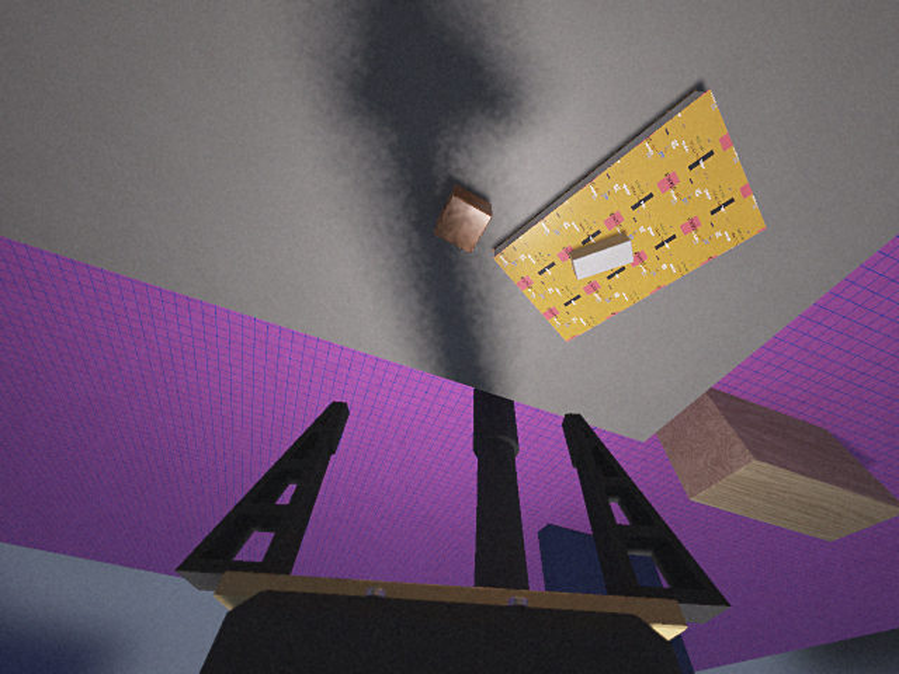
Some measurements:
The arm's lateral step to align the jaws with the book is 0.197m right.
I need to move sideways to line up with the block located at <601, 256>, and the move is 0.156m right.
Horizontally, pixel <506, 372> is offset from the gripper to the right.
